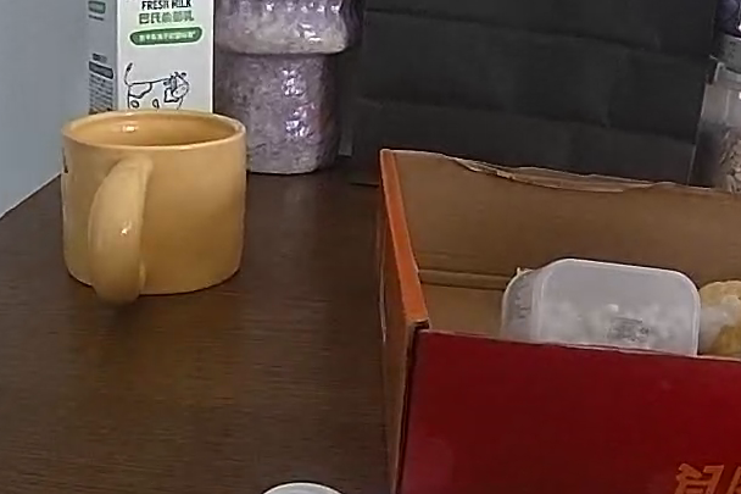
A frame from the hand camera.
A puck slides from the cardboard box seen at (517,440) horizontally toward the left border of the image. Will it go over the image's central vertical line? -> Yes
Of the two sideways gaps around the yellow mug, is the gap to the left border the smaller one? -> Yes
